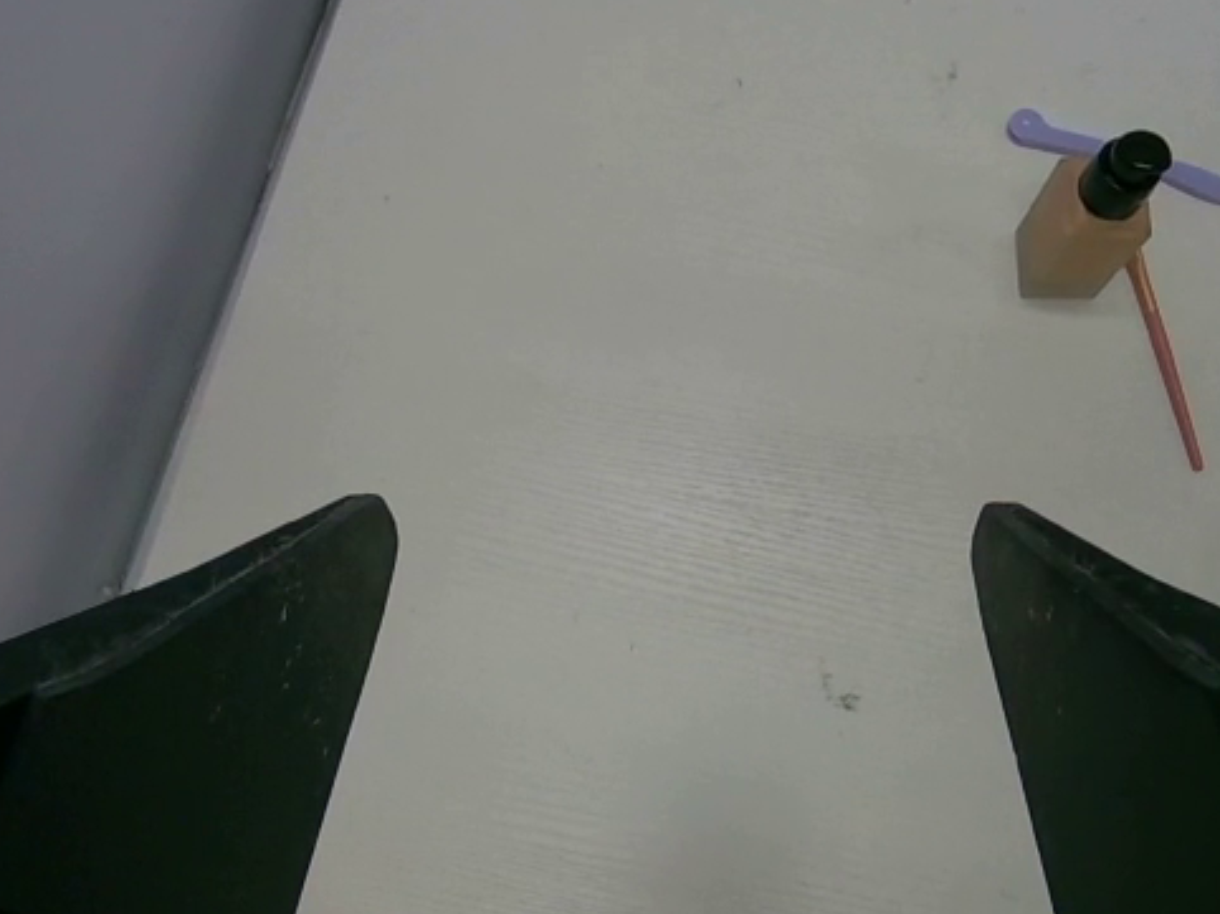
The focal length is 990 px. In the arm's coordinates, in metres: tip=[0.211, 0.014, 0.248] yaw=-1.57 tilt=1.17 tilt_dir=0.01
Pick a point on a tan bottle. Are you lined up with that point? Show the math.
Tan bottle: pixel (1087, 224)
Where the gripper would land if lowered vertically: (716, 627)
Gap right in the image ≈ 0.130 m
Gap up in the image ≈ 0.135 m
Image right, in the arm's axes = (cos(yaw), sin(yaw)) = (cos(-1.57), sin(-1.57)) = (0.001, -1.000)
Image up, in the arm's axes = (-sin(yaw), cos(yaw)) = (1.000, 0.001)
Move = gap right * image right + gap up * image up = 0.130 * (0.001, -1.000) + 0.135 * (1.000, 0.001) = (0.135, -0.130) m
Target = tip + move = (0.211, 0.014) + (0.135, -0.130) = (0.346, -0.116) m
Distance to move = sqrt(0.135^2 + (-0.130)^2) = 0.187 m
Lined up (within 0.02 m)? 0.187 >= 0.02, so no
